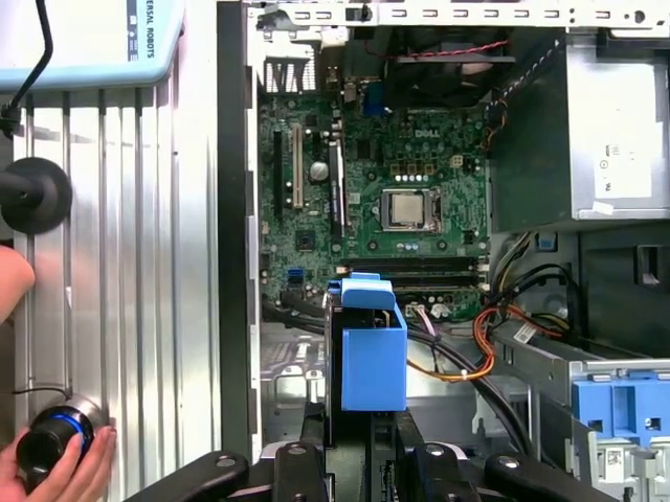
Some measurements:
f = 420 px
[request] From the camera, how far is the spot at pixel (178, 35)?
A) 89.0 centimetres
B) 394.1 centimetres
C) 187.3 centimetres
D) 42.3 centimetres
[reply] D) 42.3 centimetres
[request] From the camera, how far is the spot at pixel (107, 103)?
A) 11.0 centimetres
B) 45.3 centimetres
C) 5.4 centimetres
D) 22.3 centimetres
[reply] B) 45.3 centimetres
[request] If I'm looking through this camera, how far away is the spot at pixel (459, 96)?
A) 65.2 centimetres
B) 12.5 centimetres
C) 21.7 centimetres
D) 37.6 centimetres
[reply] D) 37.6 centimetres
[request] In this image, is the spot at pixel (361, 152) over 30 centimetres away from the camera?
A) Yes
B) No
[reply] A) Yes
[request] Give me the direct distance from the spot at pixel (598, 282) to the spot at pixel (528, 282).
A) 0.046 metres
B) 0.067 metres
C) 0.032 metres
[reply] B) 0.067 metres
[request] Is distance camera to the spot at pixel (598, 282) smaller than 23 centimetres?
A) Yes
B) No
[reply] B) No
